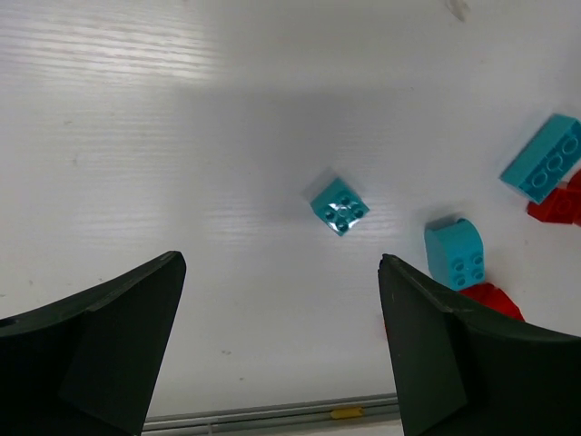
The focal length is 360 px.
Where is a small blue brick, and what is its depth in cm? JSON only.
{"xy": [551, 153], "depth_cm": 27.9}
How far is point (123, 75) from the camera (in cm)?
22.5
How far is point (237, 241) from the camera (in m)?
0.289
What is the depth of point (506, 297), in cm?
30.8
